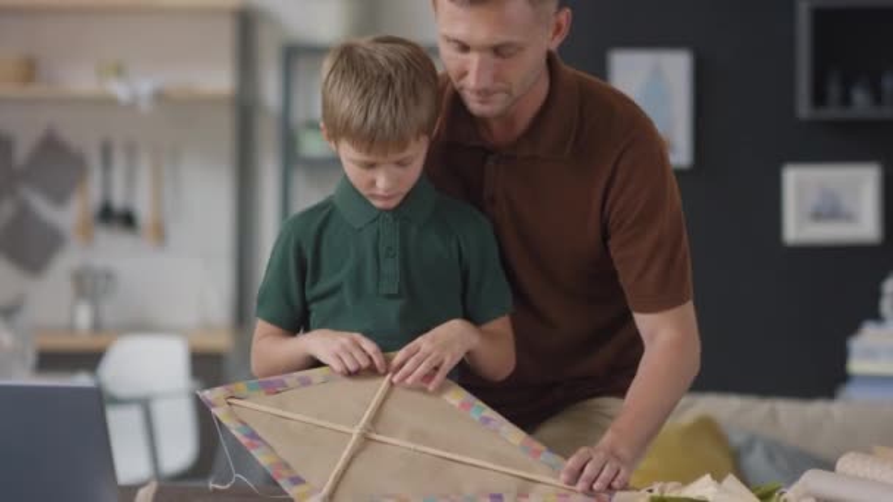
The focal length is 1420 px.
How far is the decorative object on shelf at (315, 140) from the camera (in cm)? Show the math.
Edges: (315, 120), (315, 160)
Physical size ~ 17.6 cm
Size in the image = 160 - 120 = 40 px
Distance from the camera = focal length * physical size / size in the image = 1420 * 17.6 / 40 = 624.8 cm
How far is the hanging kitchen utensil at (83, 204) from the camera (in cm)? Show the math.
Edges: (85, 173), (85, 244)
Physical size ~ 33.5 cm
Size in the image = 244 - 173 = 71 px
Distance from the camera = focal length * physical size / size in the image = 1420 * 33.5 / 71 = 670.0 cm
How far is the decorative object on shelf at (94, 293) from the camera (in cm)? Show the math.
Edges: (91, 264), (91, 331)
Physical size ~ 29.9 cm
Size in the image = 331 - 264 = 67 px
Distance from the camera = focal length * physical size / size in the image = 1420 * 29.9 / 67 = 633.7 cm
